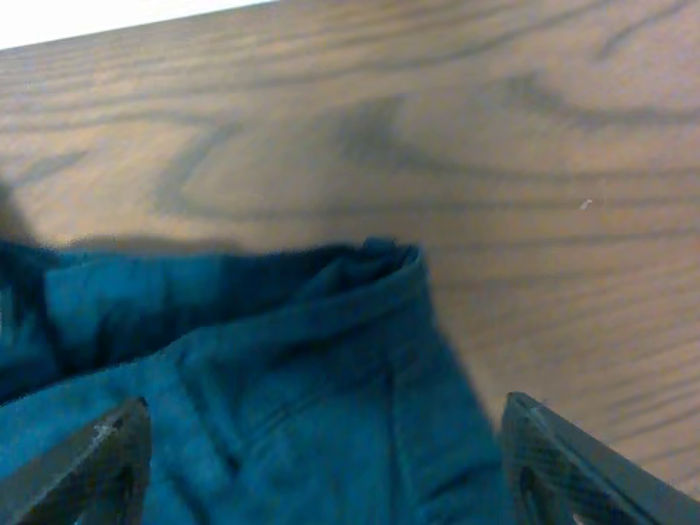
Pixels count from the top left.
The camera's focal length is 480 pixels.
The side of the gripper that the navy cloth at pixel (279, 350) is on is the left.
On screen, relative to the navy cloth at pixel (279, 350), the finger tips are lower.
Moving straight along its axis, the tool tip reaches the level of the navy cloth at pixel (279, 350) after 78 mm.
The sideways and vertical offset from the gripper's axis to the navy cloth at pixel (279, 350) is 17 mm to the left and 35 mm down.
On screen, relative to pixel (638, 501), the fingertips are higher.
